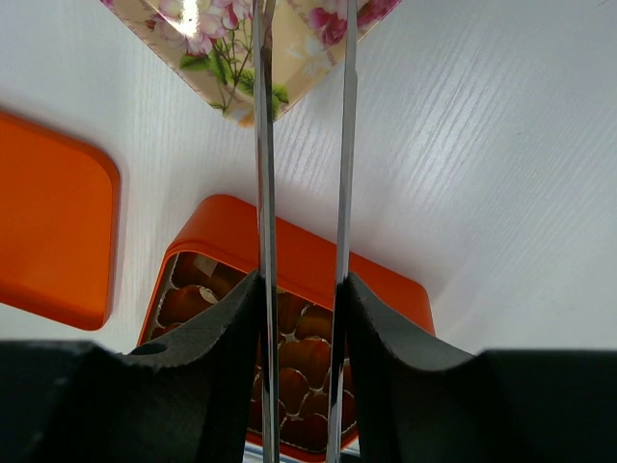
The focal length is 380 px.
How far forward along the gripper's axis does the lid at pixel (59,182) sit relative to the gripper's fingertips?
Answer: It's 111 mm.
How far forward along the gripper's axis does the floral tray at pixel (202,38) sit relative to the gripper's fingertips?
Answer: It's 121 mm.
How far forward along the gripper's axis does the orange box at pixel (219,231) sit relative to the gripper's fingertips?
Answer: It's 58 mm.
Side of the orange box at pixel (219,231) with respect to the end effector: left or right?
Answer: Confirmed: left.
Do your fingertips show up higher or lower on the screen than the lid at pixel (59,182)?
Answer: In the 2D image, the fingertips appear lower than the lid at pixel (59,182).
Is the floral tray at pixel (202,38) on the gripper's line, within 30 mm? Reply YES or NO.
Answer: NO
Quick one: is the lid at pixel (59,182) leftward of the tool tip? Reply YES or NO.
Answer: YES
